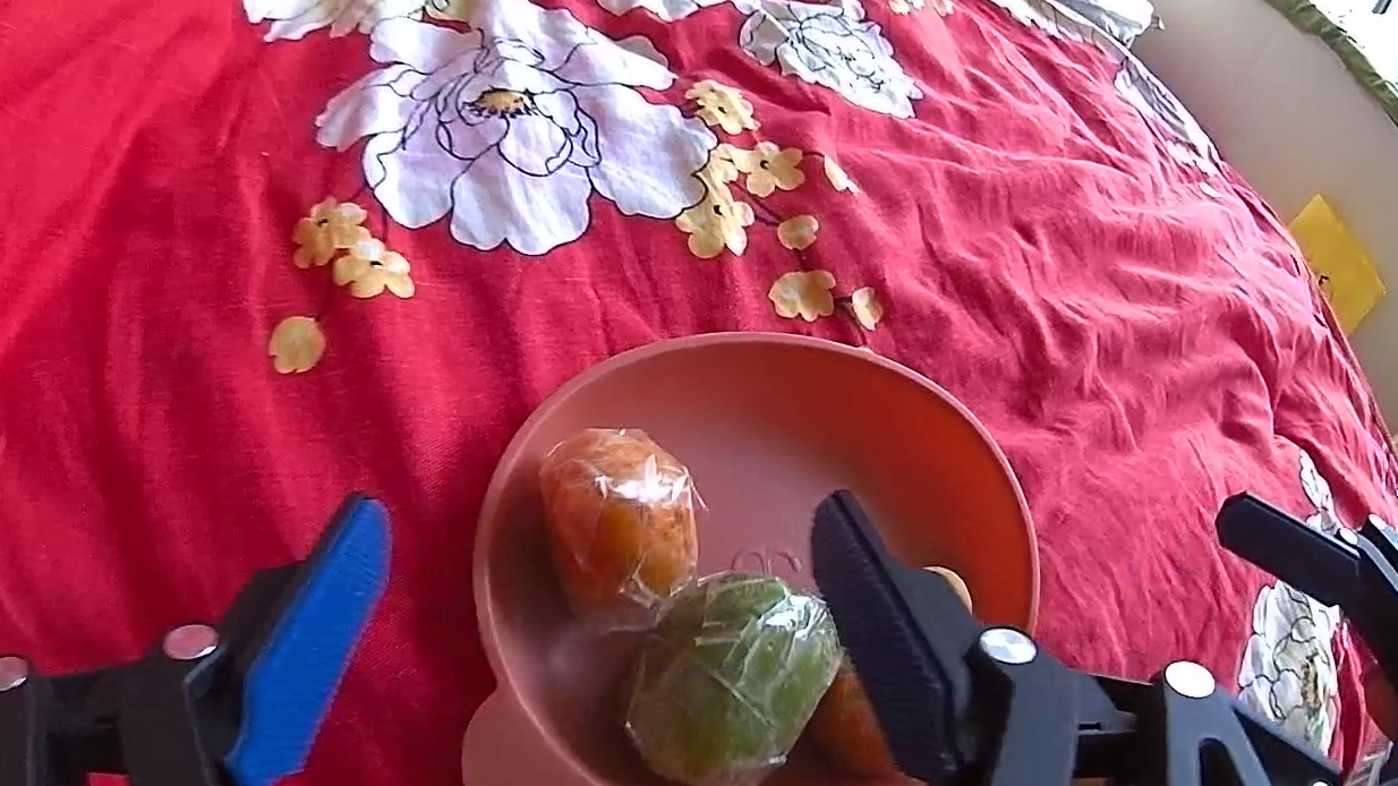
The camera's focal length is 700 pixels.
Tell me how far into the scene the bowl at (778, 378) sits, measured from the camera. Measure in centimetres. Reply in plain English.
Along the camera's viewing axis, the bowl at (778, 378) is 19.3 centimetres out.
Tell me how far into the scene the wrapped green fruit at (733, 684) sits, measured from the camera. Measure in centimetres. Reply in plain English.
Along the camera's viewing axis, the wrapped green fruit at (733, 684) is 13.0 centimetres out.
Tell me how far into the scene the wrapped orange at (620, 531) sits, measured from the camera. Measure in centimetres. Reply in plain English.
Along the camera's viewing axis, the wrapped orange at (620, 531) is 14.3 centimetres out.
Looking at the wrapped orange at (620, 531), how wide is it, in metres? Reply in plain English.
From the image, the width of the wrapped orange at (620, 531) is estimated at 0.034 metres.
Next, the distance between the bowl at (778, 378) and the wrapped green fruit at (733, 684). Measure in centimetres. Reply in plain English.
The straight-line distance between the bowl at (778, 378) and the wrapped green fruit at (733, 684) is 9.0 centimetres.
